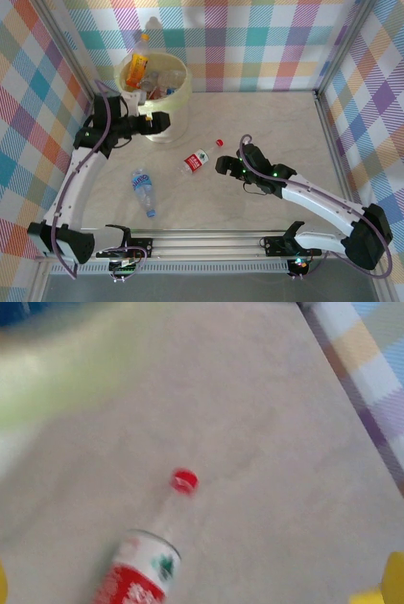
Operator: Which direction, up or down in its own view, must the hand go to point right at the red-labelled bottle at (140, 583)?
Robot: Down.
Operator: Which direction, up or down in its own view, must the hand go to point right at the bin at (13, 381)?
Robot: Up.
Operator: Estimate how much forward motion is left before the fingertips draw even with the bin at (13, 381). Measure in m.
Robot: About 0.062 m.
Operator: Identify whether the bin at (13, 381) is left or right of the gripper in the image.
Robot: Left.
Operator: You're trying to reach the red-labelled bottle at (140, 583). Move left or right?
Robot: Left.
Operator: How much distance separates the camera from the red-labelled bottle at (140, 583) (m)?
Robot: About 0.346 m.
